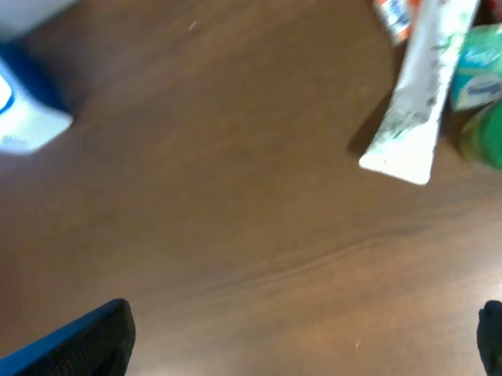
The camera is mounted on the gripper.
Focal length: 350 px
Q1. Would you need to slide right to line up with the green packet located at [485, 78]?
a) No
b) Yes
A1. b

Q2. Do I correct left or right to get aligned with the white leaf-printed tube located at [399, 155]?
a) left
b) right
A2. b

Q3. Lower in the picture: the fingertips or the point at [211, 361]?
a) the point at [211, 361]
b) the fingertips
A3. a

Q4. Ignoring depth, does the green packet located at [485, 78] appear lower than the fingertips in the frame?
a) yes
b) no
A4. b

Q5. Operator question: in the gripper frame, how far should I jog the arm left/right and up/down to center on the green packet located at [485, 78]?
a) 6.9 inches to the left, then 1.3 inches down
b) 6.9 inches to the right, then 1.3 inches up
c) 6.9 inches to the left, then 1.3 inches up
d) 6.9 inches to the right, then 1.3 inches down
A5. b

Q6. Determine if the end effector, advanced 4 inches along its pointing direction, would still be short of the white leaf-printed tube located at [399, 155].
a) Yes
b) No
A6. a

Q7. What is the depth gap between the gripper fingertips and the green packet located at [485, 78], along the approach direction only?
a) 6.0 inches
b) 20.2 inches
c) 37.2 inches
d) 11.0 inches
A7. d

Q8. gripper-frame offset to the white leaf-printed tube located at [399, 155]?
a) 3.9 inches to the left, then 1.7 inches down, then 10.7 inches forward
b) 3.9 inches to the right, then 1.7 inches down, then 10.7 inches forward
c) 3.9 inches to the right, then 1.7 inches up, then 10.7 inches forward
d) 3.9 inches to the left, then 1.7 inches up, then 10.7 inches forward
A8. b

